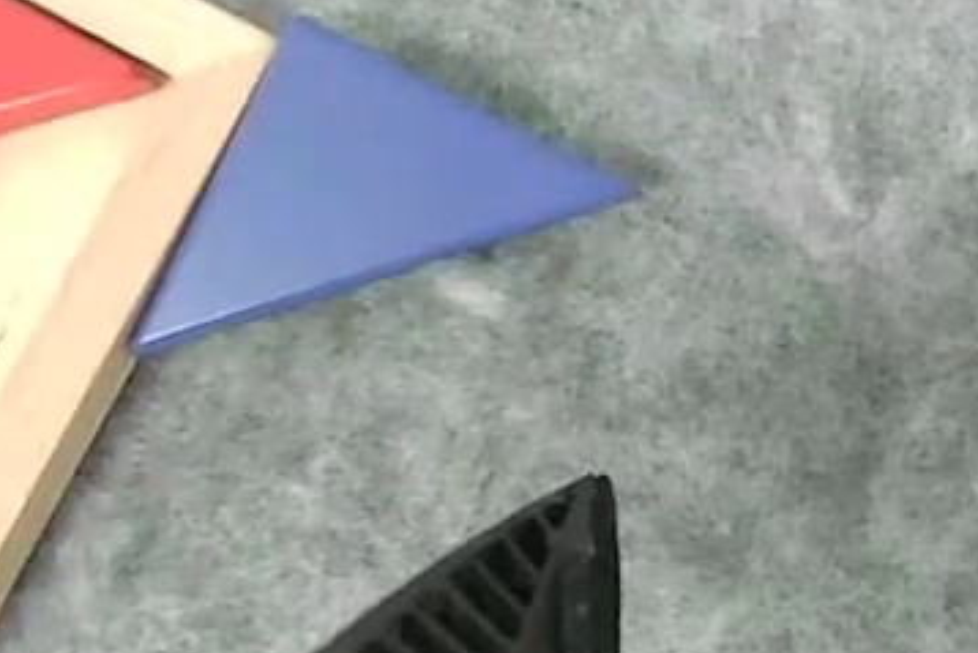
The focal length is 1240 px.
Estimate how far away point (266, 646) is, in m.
0.168
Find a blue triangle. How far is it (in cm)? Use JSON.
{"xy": [361, 189], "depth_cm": 16.3}
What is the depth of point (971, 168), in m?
0.174
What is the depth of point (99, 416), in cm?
16.8
